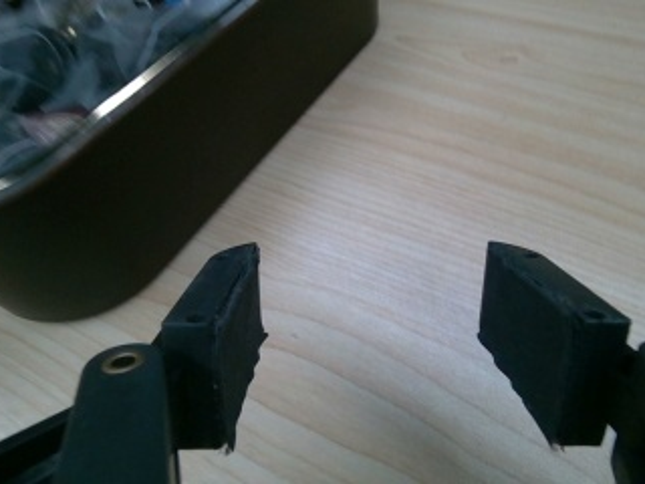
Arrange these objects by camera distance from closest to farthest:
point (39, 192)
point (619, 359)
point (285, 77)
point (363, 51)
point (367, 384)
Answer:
1. point (619, 359)
2. point (39, 192)
3. point (367, 384)
4. point (285, 77)
5. point (363, 51)

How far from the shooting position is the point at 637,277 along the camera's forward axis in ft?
0.495

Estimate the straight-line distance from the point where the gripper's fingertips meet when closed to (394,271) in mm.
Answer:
54

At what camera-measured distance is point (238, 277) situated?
0.084 metres

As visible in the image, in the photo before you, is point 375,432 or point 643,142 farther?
point 643,142

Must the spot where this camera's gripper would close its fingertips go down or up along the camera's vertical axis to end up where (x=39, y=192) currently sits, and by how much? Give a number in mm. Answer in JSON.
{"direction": "up", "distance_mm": 22}

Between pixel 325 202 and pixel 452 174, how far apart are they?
56mm

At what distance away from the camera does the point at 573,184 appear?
0.578ft

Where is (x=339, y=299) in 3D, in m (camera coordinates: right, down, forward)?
(0.006, 0.021, 0.159)

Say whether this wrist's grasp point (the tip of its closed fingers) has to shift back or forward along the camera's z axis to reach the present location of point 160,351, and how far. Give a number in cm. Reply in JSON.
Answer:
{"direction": "back", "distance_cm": 4.5}

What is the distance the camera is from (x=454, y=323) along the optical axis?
14.9 cm

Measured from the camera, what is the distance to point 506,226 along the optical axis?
0.552 feet

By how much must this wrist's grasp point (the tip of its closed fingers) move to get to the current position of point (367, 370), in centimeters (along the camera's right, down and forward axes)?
(0.3, 3.4, 3.2)

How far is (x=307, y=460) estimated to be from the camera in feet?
0.430

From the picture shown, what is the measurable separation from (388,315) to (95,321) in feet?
0.356

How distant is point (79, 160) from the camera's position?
0.125 metres

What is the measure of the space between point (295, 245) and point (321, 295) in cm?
2.5

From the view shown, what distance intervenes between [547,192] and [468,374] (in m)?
0.085

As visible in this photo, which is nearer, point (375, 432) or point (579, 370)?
point (579, 370)

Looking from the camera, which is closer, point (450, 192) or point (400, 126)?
point (450, 192)

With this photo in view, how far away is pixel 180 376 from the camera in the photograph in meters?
0.068

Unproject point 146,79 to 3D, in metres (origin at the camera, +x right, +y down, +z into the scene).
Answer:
(-0.054, -0.050, 0.136)

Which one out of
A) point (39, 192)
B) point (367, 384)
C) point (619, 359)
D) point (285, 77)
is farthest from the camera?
point (285, 77)

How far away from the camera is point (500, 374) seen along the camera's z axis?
0.138 metres

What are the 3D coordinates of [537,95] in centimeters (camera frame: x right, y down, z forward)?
(10.3, -7.0, 20.7)

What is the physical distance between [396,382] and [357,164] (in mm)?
97

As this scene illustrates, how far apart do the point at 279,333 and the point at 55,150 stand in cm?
8.9
